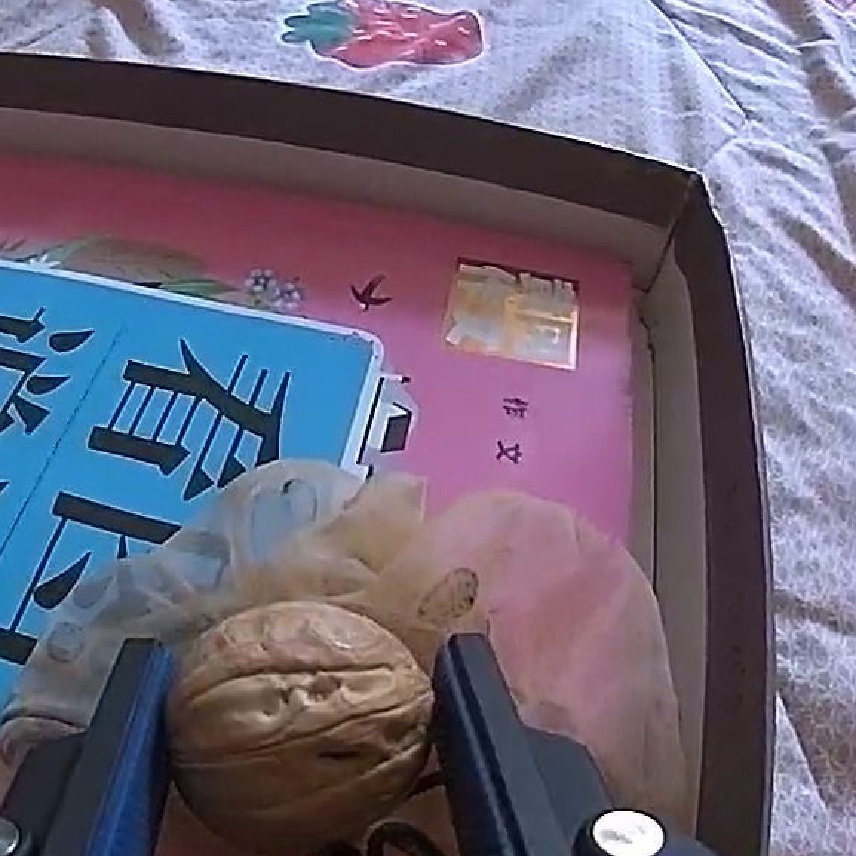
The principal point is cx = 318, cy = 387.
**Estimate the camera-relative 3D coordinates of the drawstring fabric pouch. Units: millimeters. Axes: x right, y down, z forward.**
(21, 18, 120)

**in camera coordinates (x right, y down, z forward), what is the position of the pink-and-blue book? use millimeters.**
(-31, -20, 202)

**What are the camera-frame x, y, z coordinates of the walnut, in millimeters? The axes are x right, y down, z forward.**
(-1, 33, 98)

